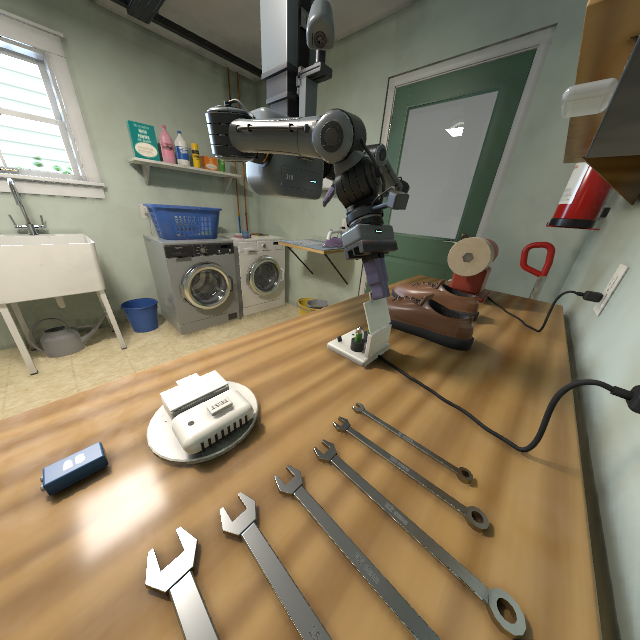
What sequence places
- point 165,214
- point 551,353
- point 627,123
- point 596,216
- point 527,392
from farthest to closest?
point 165,214 → point 596,216 → point 551,353 → point 527,392 → point 627,123

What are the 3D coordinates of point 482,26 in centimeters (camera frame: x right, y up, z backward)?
(89.8, 162.2, -128.8)

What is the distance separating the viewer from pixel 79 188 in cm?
184.8

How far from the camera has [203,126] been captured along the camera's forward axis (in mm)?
2310

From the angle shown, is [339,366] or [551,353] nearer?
[339,366]

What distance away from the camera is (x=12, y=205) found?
1.66 metres

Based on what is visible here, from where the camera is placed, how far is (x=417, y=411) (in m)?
0.37

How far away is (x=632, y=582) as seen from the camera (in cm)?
20.0

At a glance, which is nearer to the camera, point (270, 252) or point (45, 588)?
point (45, 588)

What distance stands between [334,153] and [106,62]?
105.87 inches

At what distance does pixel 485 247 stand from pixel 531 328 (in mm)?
284

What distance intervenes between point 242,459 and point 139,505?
0.10 m

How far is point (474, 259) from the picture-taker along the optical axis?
0.79 metres

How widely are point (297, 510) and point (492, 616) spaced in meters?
0.17

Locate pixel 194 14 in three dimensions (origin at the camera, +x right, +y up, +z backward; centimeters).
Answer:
(-89.8, 218.7, -166.9)

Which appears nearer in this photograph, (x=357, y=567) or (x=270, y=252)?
(x=357, y=567)

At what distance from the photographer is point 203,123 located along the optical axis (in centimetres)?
230.2

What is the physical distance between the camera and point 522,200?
4.476 feet

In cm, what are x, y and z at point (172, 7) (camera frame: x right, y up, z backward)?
(-102.6, 217.4, -162.2)

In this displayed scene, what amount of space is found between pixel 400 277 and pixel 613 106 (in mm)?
2057

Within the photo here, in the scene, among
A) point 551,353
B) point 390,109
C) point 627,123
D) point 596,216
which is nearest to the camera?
point 627,123

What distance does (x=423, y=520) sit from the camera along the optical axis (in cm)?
23.5

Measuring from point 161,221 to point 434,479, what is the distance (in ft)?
7.83
